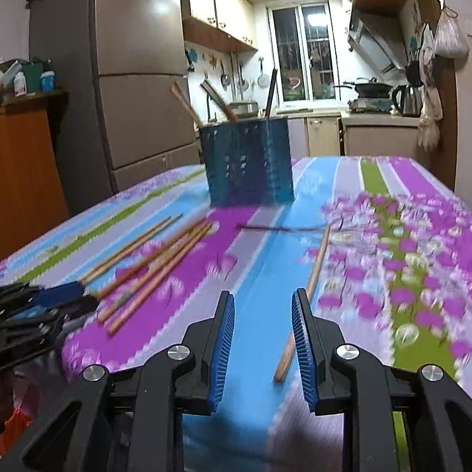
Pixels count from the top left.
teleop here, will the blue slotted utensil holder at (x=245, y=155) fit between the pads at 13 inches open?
yes
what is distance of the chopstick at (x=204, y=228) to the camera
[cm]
39.6 centimeters
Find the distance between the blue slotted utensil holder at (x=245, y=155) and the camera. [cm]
42.8 centimeters
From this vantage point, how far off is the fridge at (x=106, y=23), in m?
0.726 meters
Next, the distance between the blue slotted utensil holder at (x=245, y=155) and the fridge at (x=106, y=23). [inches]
34.1 inches
